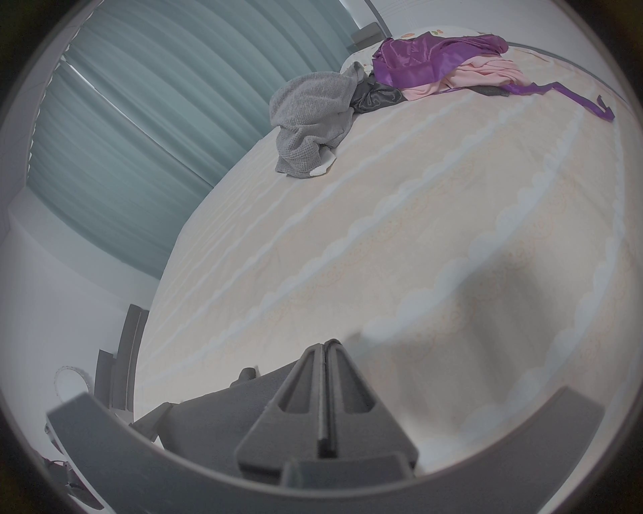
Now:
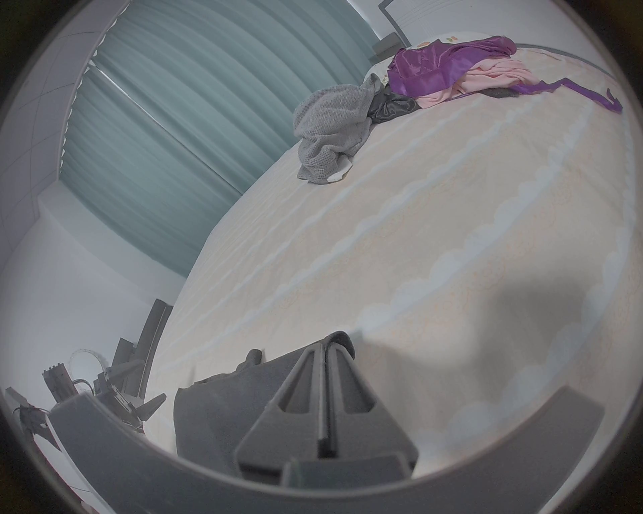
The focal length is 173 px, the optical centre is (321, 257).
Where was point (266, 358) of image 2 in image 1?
[261, 373]
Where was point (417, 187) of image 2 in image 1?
[413, 187]
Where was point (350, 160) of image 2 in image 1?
[333, 153]
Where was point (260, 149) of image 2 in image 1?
[232, 139]
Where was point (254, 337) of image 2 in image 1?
[243, 351]
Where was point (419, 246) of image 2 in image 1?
[421, 253]
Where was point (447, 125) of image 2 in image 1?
[438, 120]
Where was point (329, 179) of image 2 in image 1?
[311, 173]
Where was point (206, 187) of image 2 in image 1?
[175, 181]
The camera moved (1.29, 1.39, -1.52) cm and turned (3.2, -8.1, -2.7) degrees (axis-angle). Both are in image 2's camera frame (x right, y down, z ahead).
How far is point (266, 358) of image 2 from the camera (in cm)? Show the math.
Match in image 1: (261, 373)
Lens distortion: too large to triangulate
Depth by eye: about 14.2 cm
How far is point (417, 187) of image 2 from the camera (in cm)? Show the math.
Match in image 1: (413, 187)
Lens distortion: too large to triangulate
Depth by eye: about 13.7 cm
